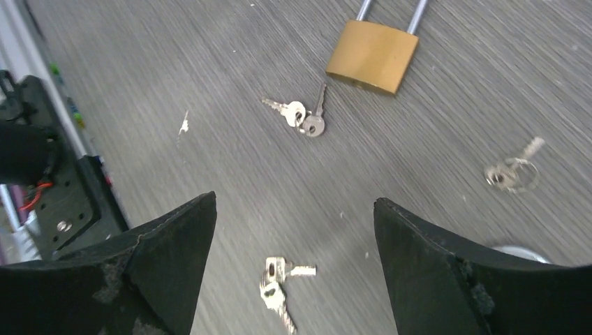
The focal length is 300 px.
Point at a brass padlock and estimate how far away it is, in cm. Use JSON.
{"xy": [373, 52], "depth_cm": 22.0}
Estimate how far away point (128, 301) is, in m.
0.07
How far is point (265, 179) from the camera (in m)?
0.25
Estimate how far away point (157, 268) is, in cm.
9.0
